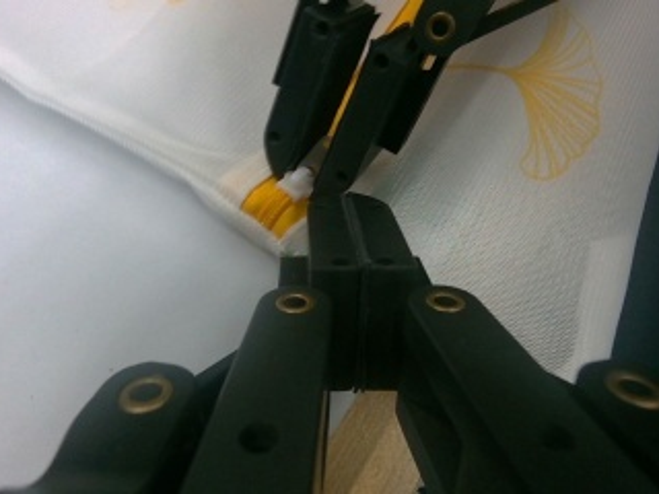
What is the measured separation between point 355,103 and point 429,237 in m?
0.042

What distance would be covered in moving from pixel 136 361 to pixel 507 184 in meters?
0.106

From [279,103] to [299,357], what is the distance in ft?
0.219

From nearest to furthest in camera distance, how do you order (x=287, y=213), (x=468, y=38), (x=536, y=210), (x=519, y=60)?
(x=468, y=38)
(x=287, y=213)
(x=536, y=210)
(x=519, y=60)

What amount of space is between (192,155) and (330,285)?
79 millimetres

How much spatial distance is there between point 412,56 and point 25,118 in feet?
0.381

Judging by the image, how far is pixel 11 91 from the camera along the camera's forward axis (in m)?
0.135

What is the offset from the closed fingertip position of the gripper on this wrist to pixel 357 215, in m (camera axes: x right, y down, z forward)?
(-0.001, -0.008, -0.032)

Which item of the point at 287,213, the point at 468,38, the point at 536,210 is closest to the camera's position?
the point at 468,38

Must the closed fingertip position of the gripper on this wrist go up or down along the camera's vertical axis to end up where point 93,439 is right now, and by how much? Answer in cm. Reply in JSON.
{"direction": "down", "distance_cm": 1.7}

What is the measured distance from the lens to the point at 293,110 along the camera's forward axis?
0.322 ft

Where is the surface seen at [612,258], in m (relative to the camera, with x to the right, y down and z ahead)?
(0.075, 0.003, 0.119)

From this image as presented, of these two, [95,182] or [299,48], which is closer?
[299,48]

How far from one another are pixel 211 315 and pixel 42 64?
0.330 feet

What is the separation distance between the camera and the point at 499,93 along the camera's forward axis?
14.0 cm

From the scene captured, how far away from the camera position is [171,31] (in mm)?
145

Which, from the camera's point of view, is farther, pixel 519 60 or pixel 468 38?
pixel 519 60

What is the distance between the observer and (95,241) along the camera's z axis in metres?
0.112

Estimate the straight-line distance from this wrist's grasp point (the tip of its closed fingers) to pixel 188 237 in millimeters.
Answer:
43

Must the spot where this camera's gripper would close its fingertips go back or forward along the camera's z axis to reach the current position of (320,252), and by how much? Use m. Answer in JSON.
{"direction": "back", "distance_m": 0.046}

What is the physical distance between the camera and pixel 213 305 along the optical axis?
105 millimetres

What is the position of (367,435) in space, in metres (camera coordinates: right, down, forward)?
(0.009, 0.044, 0.105)

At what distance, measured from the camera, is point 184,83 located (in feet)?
0.447

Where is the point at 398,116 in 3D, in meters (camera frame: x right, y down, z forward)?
(0.015, -0.028, 0.097)

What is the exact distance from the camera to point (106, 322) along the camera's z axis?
10.2 centimetres

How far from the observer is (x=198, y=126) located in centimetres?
12.9
